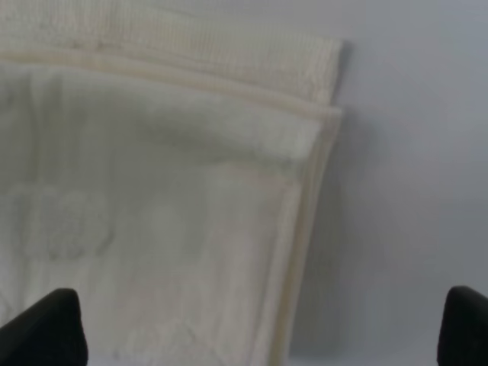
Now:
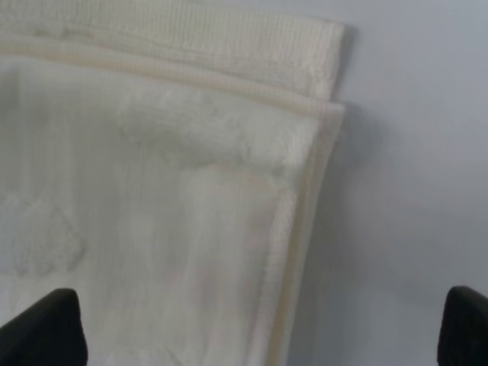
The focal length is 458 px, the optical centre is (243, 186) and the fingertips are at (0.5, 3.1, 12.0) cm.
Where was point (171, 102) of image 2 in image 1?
[194, 106]
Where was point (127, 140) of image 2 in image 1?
[154, 139]
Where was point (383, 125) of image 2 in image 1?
[376, 126]
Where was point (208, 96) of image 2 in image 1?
[225, 100]
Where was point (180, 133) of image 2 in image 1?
[201, 133]
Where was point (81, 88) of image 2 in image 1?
[114, 93]
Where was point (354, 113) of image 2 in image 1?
[351, 116]
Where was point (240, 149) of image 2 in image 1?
[253, 147]
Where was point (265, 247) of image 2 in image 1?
[274, 232]
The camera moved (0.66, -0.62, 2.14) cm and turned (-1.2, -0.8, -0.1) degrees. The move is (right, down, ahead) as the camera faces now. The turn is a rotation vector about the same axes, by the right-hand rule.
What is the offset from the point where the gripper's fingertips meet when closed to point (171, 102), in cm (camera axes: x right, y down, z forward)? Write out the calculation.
Same point in image 1: (194, 106)
Lens distortion: small
Without the rotation = (194, 106) rotated by (1.2, 0.8, 0.1) degrees = (200, 96)
Disparity in x = 200 - 171 = 29 px
Pixels from centre = 200 - 243 = -43 px
Depth = (focal length * move right - pixels from centre * move ahead) / disparity = (458 * 0.66 - (-43) * 2.14) / 29 = (302.28 - (-92.02)) / 29 = 394.3 / 29 = 13.6 cm
Right of the camera = (x - centre x) * depth / focal length = (171 - 243) * 13.6 / 458 = -2.1 cm
Down from the camera = (y - centre y) * depth / focal length = (102 - 186) * 13.6 / 458 = -2.5 cm
From the fingertips = (right, down, depth) - fingertips = (-2.1, -2.5, 13.6) - (0.5, 3.1, 12.0) = (-2.6, -5.6, 1.6) cm
Would the fingertips close on that exact spot? no
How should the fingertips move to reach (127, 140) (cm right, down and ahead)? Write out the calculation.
Same point in image 1: (154, 139)
Lens distortion: small
Without the rotation = (154, 139) rotated by (1.2, 0.8, 0.1) degrees = (161, 129)
Disparity in x = 161 - 127 = 34 px
Pixels from centre = 161 - 243 = -82 px
Depth = (focal length * move right - pixels from centre * move ahead) / disparity = (458 * 0.66 - (-82) * 2.14) / 34 = (302.28 - (-175.48)) / 34 = 477.76 / 34 = 14.1 cm
Right of the camera = (x - centre x) * depth / focal length = (127 - 243) * 14.1 / 458 = -3.6 cm
Down from the camera = (y - centre y) * depth / focal length = (140 - 186) * 14.1 / 458 = -1.4 cm
From the fingertips = (right, down, depth) - fingertips = (-3.6, -1.4, 14.1) - (0.5, 3.1, 12.0) = (-4.1, -4.5, 2.1) cm
Would the fingertips close on that exact spot? no
